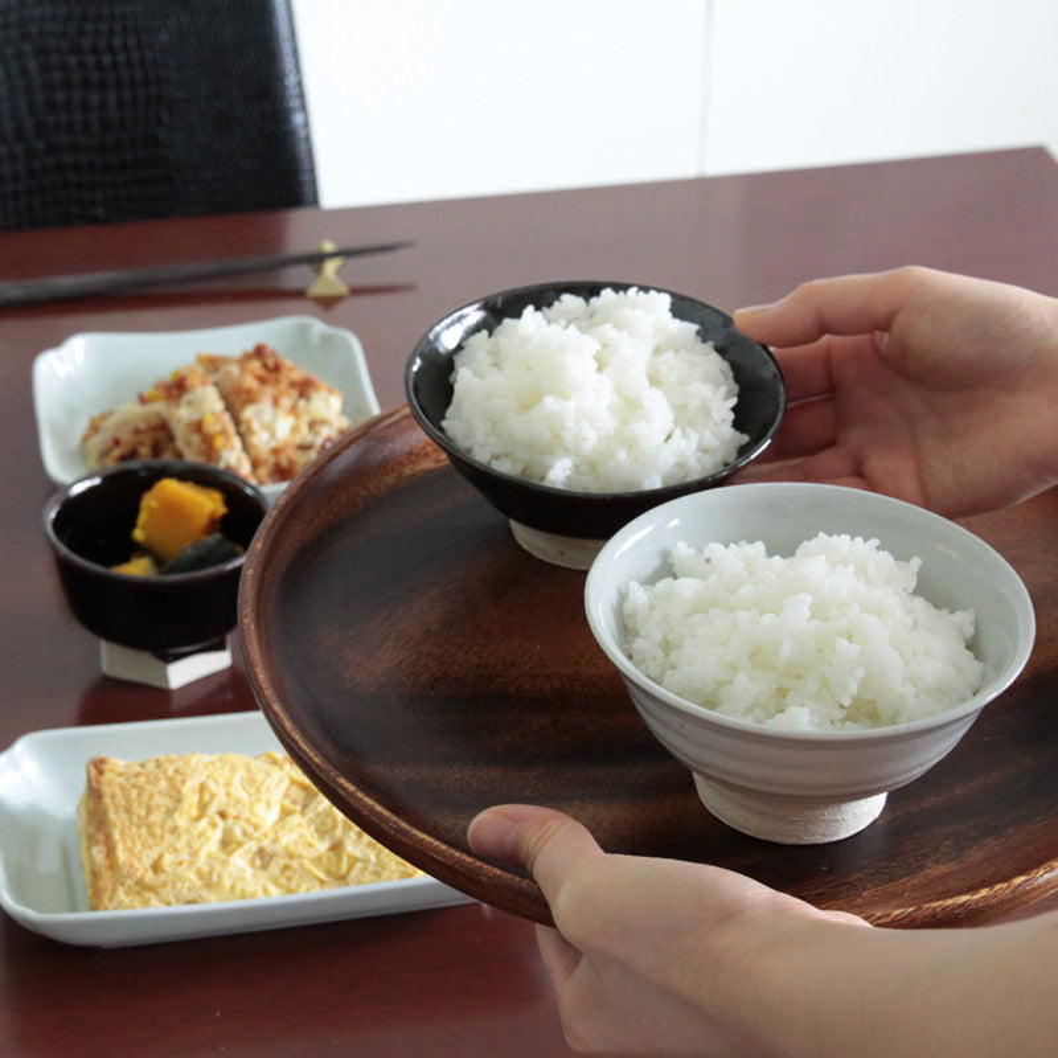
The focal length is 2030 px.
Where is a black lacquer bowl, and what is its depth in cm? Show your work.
Pixel: (561, 507)
Edges: (421, 425), (783, 414)
Apparent size = √((783 − 421)² + (425 − 414)²) = 362 px
True size ≈ 11.7 cm
Distance from the camera = focal length × true size / apparent size = 2030 × 11.7 / 362 = 65.6 cm
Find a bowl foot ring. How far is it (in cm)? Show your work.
Pixel: (788, 815)
Edges: (702, 803), (873, 821)
Apparent size = √((873 − 702)² + (821 − 803)²) = 172 px
True size ≈ 4.7 cm
Distance from the camera = focal length × true size / apparent size = 2030 × 4.7 / 172 = 55.5 cm
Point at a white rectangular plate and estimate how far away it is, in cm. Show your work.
Pixel: (163, 353)
Edges: (33, 398), (361, 348)
Apparent size = √((361 − 33)² + (398 − 348)²) = 332 px
True size ≈ 15.3 cm
Distance from the camera = focal length × true size / apparent size = 2030 × 15.3 / 332 = 93.6 cm
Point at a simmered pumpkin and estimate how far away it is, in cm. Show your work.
Pixel: (177, 516)
Edges: (134, 540), (221, 492)
Apparent size = √((221 − 134)² + (540 − 492)²) = 99 px
True size ≈ 3.8 cm
Distance from the camera = focal length × true size / apparent size = 2030 × 3.8 / 99 = 77.9 cm
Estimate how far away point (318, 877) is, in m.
0.65
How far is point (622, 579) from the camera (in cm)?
57.1
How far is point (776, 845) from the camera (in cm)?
55.6
